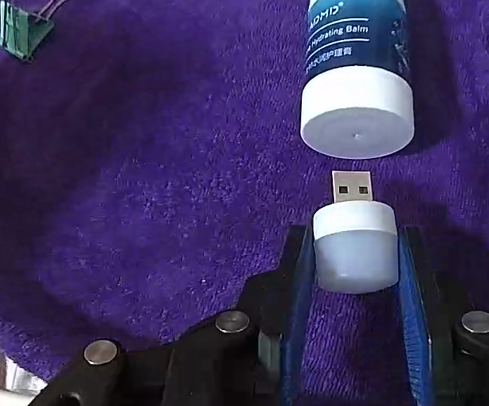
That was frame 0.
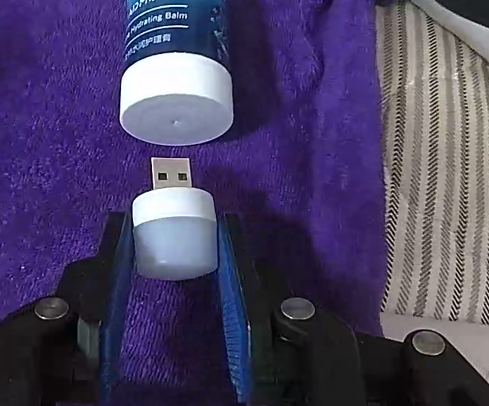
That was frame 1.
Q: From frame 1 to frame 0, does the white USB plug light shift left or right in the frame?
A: Right
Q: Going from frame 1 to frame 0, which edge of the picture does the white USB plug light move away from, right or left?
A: Left
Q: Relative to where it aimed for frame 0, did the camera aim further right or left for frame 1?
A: Right
